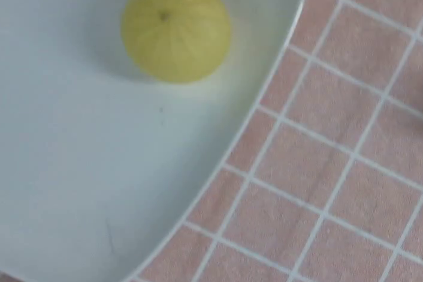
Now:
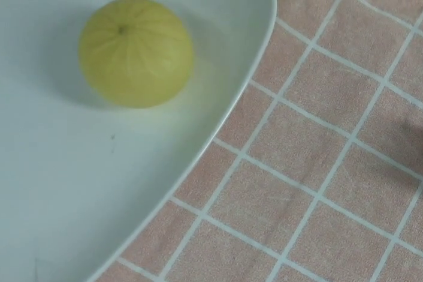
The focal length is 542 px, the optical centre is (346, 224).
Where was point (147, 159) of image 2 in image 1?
[196, 128]
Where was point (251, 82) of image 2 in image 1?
[287, 46]
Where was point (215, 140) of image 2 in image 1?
[257, 107]
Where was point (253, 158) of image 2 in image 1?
[292, 120]
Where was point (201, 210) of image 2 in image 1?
[248, 173]
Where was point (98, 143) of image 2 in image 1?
[151, 115]
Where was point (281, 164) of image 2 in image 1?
[319, 124]
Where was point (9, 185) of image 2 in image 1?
[79, 159]
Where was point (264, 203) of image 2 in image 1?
[305, 163]
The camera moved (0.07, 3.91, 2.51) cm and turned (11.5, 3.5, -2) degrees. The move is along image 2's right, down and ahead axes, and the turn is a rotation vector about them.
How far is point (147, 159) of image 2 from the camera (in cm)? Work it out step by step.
In image 1: (196, 128)
Lens distortion: small
With the camera's turn undone = (196, 128) rotated by (-11.5, -3.5, 2) degrees = (164, 231)
Disparity in y = 231 - 159 = 72 px
Pixels from centre = 231 - 224 = 7 px
Depth = (focal length × move down - pixels from centre × move ahead) / disparity = (542 × 3.91 - 7 × 2.51) / 72 = (2119.22 - 17.57) / 72 = 2101.65 / 72 = 29.2 cm
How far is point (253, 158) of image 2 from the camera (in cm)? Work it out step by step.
In image 1: (292, 120)
Lens distortion: small
With the camera's turn undone = (292, 120) rotated by (-11.5, -3.5, 2) degrees = (261, 227)
Disparity in y = 227 - 158 = 69 px
Pixels from centre = 227 - 224 = 3 px
Depth = (focal length × move down - pixels from centre × move ahead) / disparity = (542 × 3.91 - 3 × 2.51) / 69 = (2119.22 - 7.53) / 69 = 2111.69 / 69 = 30.6 cm
